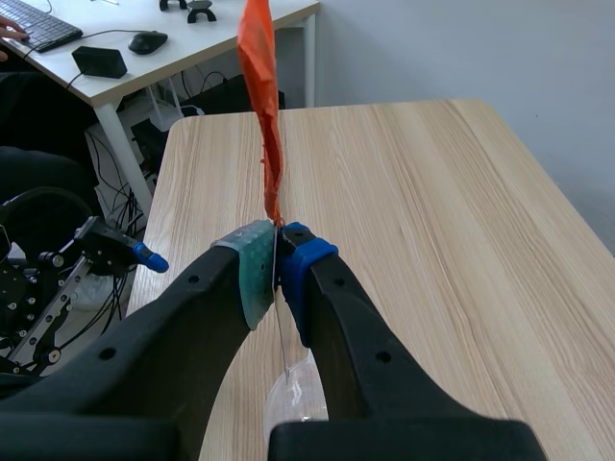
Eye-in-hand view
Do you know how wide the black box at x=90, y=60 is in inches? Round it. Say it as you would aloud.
Two inches
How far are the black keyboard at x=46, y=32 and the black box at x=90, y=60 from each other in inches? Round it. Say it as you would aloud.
Twelve inches
